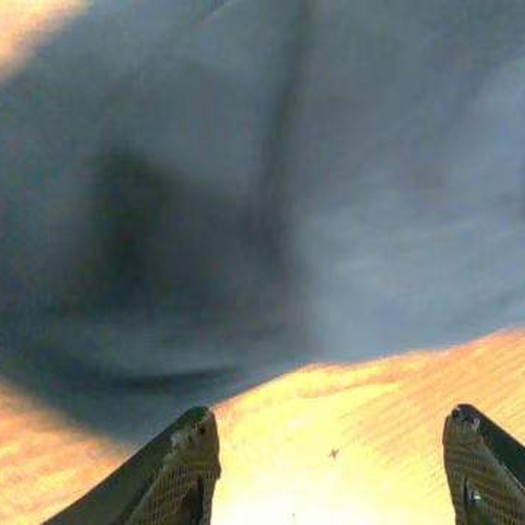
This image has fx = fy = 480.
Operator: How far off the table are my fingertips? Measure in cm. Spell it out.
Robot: eighteen centimetres
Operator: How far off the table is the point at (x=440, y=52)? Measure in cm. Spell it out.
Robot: two centimetres
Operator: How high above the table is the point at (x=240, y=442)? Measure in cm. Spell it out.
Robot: zero centimetres
